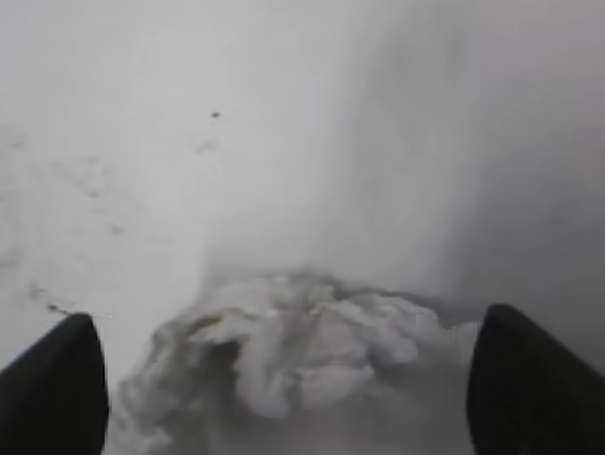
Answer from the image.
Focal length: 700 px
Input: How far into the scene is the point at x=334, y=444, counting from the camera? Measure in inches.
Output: Looks like 6.3 inches.
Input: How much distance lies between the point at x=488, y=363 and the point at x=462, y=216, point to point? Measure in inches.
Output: 1.9 inches or so.
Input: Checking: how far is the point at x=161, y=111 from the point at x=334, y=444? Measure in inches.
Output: About 3.4 inches.
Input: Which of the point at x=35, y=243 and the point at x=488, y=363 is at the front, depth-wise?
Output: Going with the point at x=488, y=363.
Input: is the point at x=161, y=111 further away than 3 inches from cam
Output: Yes
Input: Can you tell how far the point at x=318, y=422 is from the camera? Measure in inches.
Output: About 6.3 inches.
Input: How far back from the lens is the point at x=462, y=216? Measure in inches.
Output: It's about 6.1 inches away.
